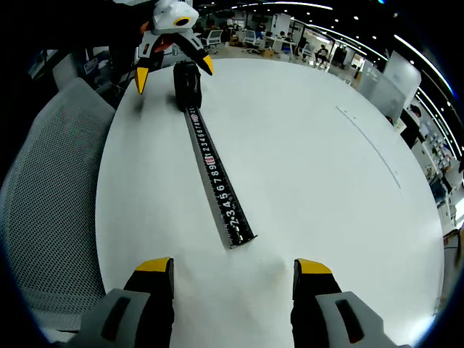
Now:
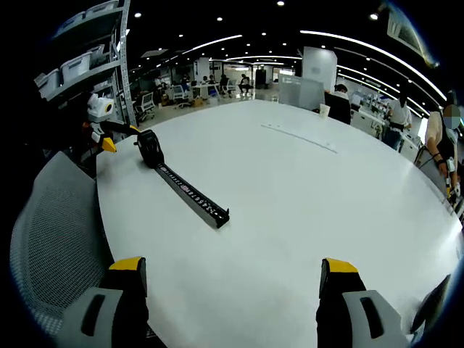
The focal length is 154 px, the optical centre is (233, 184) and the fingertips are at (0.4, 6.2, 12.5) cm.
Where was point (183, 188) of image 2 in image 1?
[208, 159]
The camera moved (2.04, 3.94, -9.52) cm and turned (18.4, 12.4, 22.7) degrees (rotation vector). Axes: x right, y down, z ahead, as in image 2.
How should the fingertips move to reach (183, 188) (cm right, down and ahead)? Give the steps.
Same point in image 1: (208, 159)
Lens distortion: small
Corrected for the turn = (208, 159) rotated by (-18.4, -12.4, -22.7) degrees = (174, 227)
Disparity in y = 227 − 188 = 39 px
Pixels from centre = 227 − 184 = 43 px
Depth = (focal length × move down − pixels from centre × move ahead) / disparity = (154 × 3.94 − 43 × (-9.52)) / 39 = (606.76 − (-409.36)) / 39 = 1016.12 / 39 = 26.1 cm
Right of the camera ≈ -8.8 cm
Down from the camera ≈ 0.7 cm
From the fingertips = (right, down, depth) − fingertips = (-8.8, 0.7, 26.1) − (0.4, 6.2, 12.5) = (-9.2, -5.5, 13.6) cm
If I closed now, would that point be between the fingertips? no
